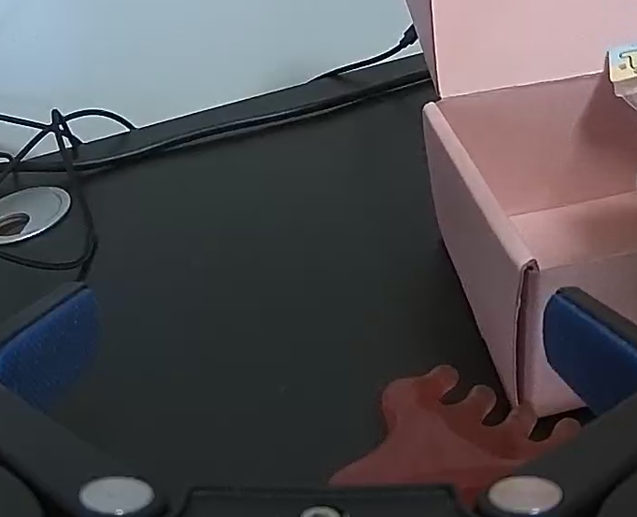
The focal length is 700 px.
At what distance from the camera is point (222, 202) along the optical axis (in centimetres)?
35.0

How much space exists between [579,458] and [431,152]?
7.89 inches

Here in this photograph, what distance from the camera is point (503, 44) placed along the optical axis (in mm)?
274

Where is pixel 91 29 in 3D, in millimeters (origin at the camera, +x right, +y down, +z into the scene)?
(-151, -147, 428)

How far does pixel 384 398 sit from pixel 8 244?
8.83 inches

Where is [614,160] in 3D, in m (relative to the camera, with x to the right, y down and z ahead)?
(0.127, -0.039, 0.282)

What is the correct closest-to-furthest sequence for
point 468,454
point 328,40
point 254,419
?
point 468,454 → point 254,419 → point 328,40

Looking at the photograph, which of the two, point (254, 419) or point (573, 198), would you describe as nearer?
point (254, 419)

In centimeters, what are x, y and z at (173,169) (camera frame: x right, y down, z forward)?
(-8.2, -4.9, 39.0)

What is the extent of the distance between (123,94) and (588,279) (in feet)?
1.21

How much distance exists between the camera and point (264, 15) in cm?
46.1

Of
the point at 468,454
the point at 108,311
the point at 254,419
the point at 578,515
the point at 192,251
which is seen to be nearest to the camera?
the point at 578,515

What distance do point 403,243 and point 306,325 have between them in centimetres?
6.2

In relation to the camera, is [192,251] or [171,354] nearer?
[171,354]

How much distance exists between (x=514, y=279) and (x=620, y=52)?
0.428 ft

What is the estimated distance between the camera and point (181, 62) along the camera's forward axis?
1.503 ft

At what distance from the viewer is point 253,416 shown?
0.23 meters

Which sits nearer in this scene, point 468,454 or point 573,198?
point 468,454

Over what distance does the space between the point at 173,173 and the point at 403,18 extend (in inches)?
8.84

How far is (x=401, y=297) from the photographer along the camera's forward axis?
0.874ft

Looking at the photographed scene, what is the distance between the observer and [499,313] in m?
0.20

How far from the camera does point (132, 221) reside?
13.62 inches

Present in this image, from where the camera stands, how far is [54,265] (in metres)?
0.31
